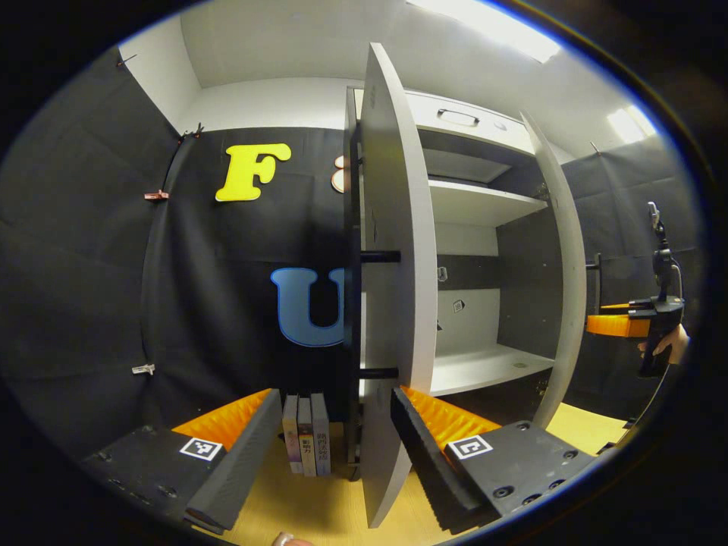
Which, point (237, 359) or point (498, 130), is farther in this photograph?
point (237, 359)

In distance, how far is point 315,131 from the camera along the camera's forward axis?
89.2 cm

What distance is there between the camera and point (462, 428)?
0.269 ft

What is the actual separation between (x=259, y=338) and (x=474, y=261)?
779mm

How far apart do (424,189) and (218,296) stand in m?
0.797

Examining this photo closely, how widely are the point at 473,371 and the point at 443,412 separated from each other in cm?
50.2

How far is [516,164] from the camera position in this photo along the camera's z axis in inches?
22.37

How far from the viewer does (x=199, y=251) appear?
0.700m

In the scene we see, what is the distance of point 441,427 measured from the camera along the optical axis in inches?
3.41

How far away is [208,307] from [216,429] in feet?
2.557

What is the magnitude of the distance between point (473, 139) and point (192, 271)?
0.971m

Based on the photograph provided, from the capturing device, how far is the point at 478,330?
728 mm

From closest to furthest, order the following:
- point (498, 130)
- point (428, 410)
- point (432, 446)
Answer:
point (432, 446) < point (428, 410) < point (498, 130)

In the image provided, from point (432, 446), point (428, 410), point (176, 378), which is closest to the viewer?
point (432, 446)

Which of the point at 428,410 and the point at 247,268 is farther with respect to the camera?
the point at 247,268

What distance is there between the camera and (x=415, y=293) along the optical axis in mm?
141

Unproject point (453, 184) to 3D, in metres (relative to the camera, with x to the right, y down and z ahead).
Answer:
(0.201, -0.216, 0.474)

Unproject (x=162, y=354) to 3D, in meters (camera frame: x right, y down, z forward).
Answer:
(-0.699, 0.333, 0.591)

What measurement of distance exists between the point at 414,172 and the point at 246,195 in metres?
0.818

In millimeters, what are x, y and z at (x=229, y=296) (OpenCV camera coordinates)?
(-456, 93, 732)

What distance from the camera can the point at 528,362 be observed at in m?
0.482

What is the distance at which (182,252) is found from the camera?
2.203ft

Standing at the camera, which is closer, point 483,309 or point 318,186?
point 483,309
